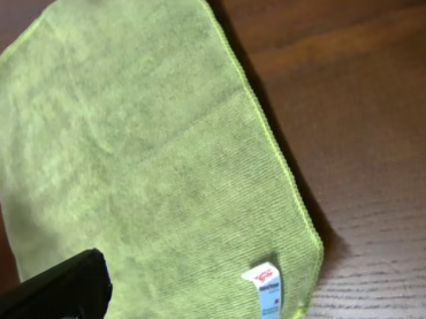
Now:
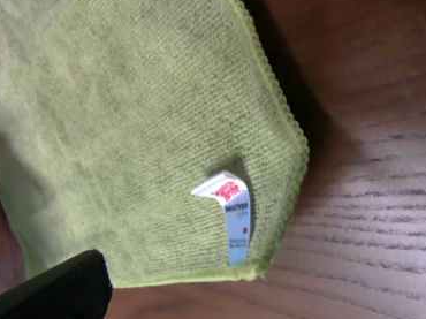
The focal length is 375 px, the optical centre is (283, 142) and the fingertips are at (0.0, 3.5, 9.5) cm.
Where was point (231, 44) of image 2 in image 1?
[278, 187]
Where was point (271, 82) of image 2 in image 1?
[303, 210]
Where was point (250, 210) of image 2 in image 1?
[280, 287]
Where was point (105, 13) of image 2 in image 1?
[188, 159]
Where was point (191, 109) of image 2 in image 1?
[244, 223]
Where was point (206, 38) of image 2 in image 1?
[262, 183]
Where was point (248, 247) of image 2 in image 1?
[279, 311]
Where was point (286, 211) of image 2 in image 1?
[311, 283]
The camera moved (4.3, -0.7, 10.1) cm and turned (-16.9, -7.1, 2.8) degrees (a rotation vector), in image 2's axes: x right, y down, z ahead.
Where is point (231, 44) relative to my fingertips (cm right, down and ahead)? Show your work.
Same point in image 1: (278, 187)
Lens distortion: small
Without the rotation = (278, 187) rotated by (16.9, 7.1, -2.8) degrees = (325, 74)
Parallax in x = 325 - 231 = 94 px
Pixels from centre = 325 - 283 = 42 px
Depth = (focal length * move right - pixels from centre * move ahead) / parallax = (375 * 4.3 - 42 * 10.1) / 94 = (1612.5 - 424.2) / 94 = 1188.3 / 94 = 12.6 cm
Right of the camera = (x - centre x) * depth / focal length = (231 - 283) * 12.6 / 375 = -1.7 cm
Down from the camera = (y - centre y) * depth / focal length = (44 - 142) * 12.6 / 375 = -3.3 cm
From the fingertips = (right, down, depth) - fingertips = (-1.7, -3.3, 12.6) - (0.0, 3.5, 9.5) = (-1.7, -6.8, 3.1) cm
Between the fingers? no
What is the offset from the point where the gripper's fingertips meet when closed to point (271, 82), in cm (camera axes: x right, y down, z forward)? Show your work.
Same point in image 1: (303, 210)
Lens distortion: small
Without the rotation = (303, 210) rotated by (16.9, 7.1, -2.8) degrees = (351, 96)
Parallax in x = 351 - 271 = 80 px
Pixels from centre = 351 - 283 = 68 px
Depth = (focal length * move right - pixels from centre * move ahead) / parallax = (375 * 4.3 - 68 * 10.1) / 80 = (1612.5 - 686.8) / 80 = 925.7 / 80 = 11.6 cm
Right of the camera = (x - centre x) * depth / focal length = (271 - 283) * 11.6 / 375 = -0.4 cm
Down from the camera = (y - centre y) * depth / focal length = (82 - 142) * 11.6 / 375 = -1.9 cm
From the fingertips = (right, down, depth) - fingertips = (-0.4, -1.9, 11.6) - (0.0, 3.5, 9.5) = (-0.4, -5.4, 2.1) cm
Between the fingers? no
